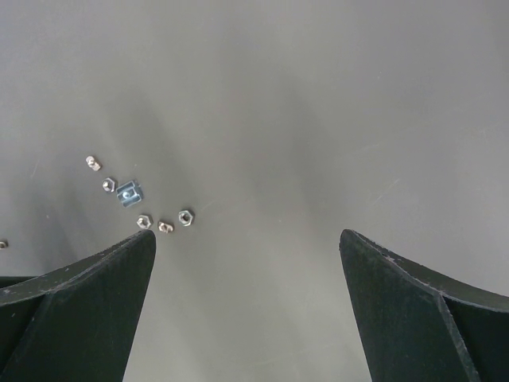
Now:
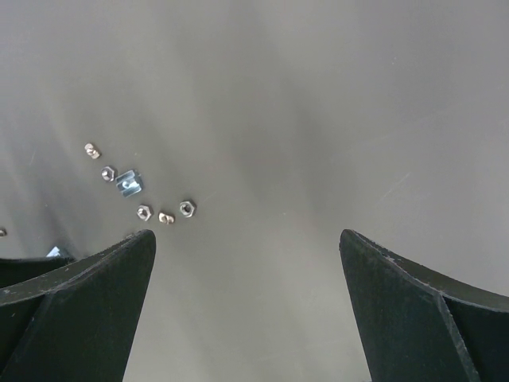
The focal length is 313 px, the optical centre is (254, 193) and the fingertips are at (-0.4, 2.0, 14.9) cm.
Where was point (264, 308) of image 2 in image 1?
[261, 313]
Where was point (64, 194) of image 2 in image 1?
[66, 206]
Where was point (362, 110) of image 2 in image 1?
[354, 118]
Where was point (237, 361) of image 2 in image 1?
[235, 366]
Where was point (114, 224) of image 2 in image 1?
[114, 234]
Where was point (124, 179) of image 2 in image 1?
[124, 190]
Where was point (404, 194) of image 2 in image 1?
[395, 198]
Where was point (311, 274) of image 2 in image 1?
[308, 279]
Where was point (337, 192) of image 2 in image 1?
[332, 197]
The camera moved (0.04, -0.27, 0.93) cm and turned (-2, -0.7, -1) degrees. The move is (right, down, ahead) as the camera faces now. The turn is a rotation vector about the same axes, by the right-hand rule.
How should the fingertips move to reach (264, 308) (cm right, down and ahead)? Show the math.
Match in image 1: (261, 313)
Lens distortion: small
With the camera's turn undone = (261, 313) rotated by (2, 0.7, 1) degrees = (263, 301)
Parallax in y = 301 − 308 = -7 px, too small to triangulate
Estimated depth ≈ 26.6 cm
Right of the camera = (x − centre x) × depth / focal length = (264 − 254) × 26.6 / 313 = 0.8 cm
Down from the camera = (y − centre y) × depth / focal length = (308 − 193) × 26.6 / 313 = 9.8 cm
From the fingertips = (right, down, depth) − fingertips = (0.8, 9.8, 26.6) − (-0.4, 2.0, 14.9) = (1.2, 7.8, 11.7) cm
Would closing now pinch that exact spot? no
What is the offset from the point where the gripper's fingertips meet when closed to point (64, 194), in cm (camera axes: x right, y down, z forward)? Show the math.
Match in image 1: (66, 206)
Lens distortion: small
With the camera's turn undone = (66, 206) rotated by (2, 0.7, 1) degrees = (71, 192)
Parallax in x = 71 − 64 = 7 px, too small to triangulate
Estimated depth ≈ 29.6 cm
Right of the camera ≈ -18.2 cm
Down from the camera ≈ 0.1 cm
From the fingertips = (right, down, depth) − fingertips = (-18.2, 0.1, 29.6) − (-0.4, 2.0, 14.9) = (-17.8, -1.9, 14.7) cm
Would closing now pinch that exact spot? no
